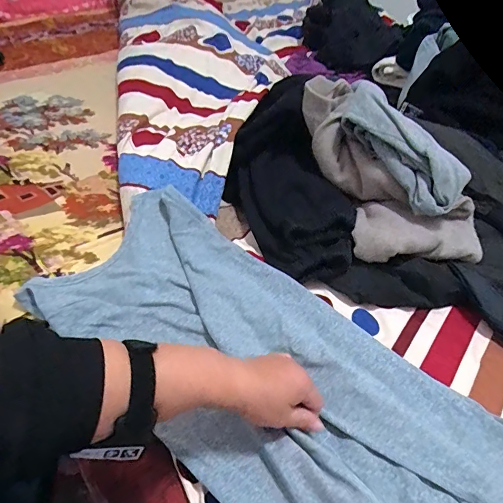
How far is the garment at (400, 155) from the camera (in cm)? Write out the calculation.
Edges: (345, 102), (457, 204)
Physical span ≈ 22.2 cm
Apparent span = √((457 − 345)² + (204 − 102)²) = 151 px
Focal length ≈ 410 px
Distance = focal length × physical span ÷ apparent span = 410 × 22.2 ÷ 151 = 60.3 cm
